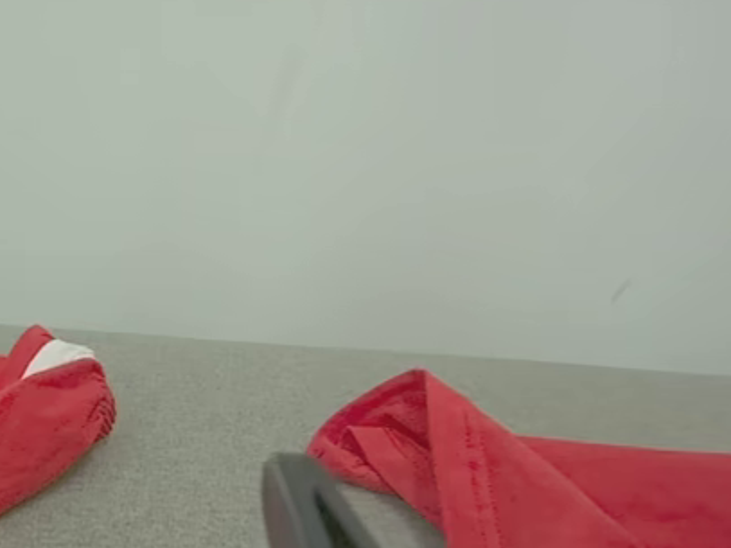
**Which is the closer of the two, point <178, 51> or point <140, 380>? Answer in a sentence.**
Point <140, 380> is closer to the camera.

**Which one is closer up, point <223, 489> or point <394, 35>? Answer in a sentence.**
That would be point <223, 489>.

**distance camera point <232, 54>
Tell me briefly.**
Roughly 60.6 centimetres.

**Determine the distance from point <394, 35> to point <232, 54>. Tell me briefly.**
Roughly 10.4 centimetres.

